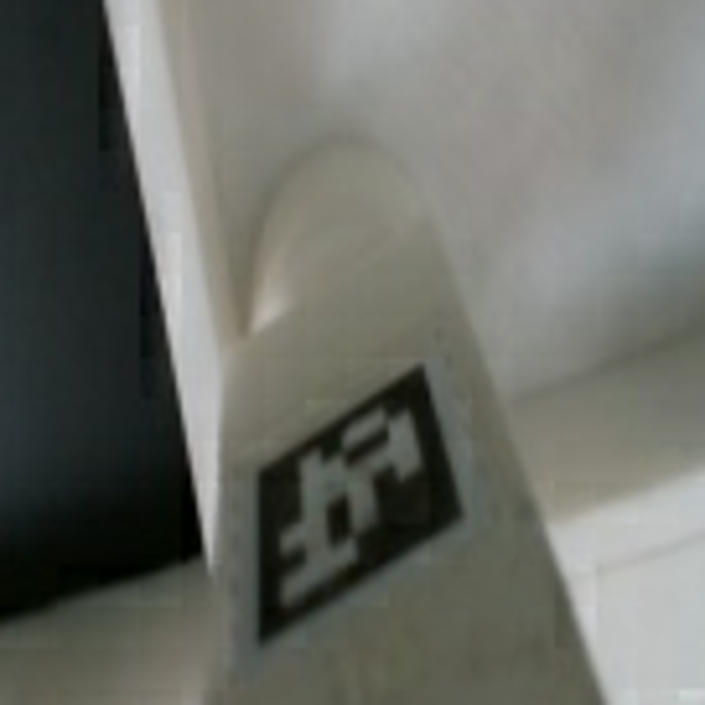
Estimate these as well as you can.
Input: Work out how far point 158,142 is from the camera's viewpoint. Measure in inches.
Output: The depth is 4.5 inches.
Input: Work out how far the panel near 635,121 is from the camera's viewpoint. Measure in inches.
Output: The depth is 5.7 inches.
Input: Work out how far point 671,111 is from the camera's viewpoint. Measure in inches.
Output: The depth is 5.7 inches.
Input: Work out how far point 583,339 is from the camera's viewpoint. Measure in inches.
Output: The depth is 6.0 inches.
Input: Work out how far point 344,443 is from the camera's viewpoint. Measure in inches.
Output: The depth is 3.5 inches.
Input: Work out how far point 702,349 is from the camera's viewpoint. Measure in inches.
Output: The depth is 6.0 inches.
